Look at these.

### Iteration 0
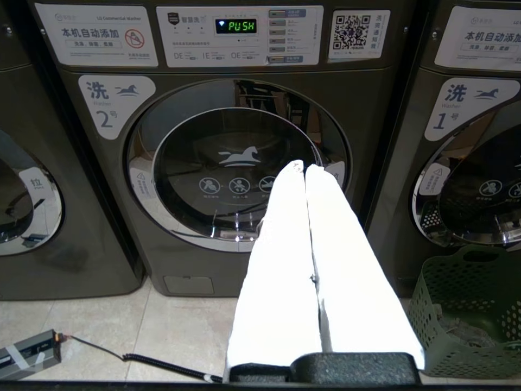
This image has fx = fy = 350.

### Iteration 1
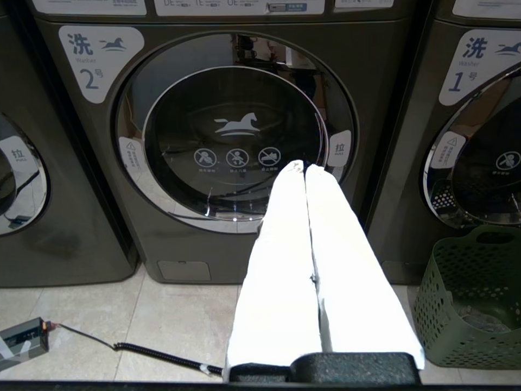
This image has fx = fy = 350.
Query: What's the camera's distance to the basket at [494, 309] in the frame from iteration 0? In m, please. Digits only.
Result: 1.156
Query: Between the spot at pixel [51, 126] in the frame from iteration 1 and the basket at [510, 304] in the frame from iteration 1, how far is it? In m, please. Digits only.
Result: 1.364
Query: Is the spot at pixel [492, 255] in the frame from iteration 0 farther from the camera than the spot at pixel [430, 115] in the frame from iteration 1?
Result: Yep.
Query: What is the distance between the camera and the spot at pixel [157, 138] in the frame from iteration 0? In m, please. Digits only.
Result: 0.784
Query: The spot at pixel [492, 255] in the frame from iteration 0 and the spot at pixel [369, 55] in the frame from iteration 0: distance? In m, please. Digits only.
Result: 0.729
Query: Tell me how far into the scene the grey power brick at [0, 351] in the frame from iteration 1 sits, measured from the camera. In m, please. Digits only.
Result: 1.028
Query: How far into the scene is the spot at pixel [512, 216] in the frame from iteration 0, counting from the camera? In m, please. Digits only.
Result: 0.934
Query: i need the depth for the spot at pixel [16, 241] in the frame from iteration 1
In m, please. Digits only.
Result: 1.031
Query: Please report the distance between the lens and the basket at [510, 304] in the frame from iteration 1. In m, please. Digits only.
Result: 1.092
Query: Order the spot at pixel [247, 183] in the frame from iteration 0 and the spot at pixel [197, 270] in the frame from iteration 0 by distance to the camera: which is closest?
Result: spot at pixel [247, 183] in the frame from iteration 0
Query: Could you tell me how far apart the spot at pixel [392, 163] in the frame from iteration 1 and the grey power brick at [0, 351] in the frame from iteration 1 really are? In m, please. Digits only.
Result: 1.189
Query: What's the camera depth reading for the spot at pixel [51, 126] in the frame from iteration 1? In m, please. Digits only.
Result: 0.784
